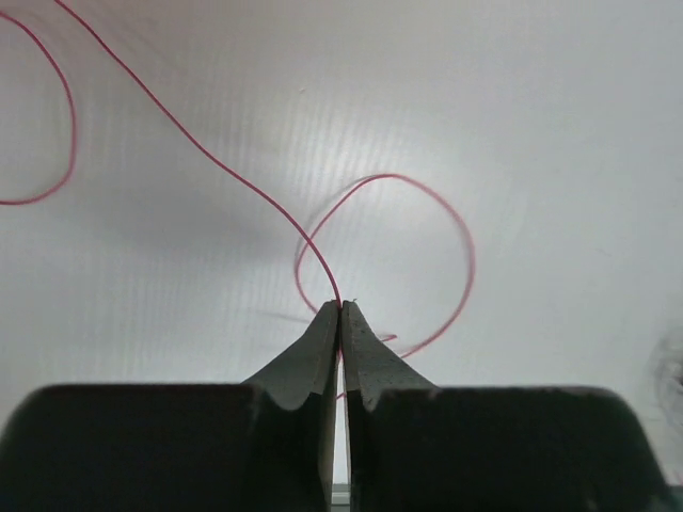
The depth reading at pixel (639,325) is 27.2 centimeters.
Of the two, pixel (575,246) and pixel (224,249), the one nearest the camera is pixel (224,249).
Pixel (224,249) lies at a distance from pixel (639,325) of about 26.6 centimeters.
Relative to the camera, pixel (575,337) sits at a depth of 26.1 centimeters.
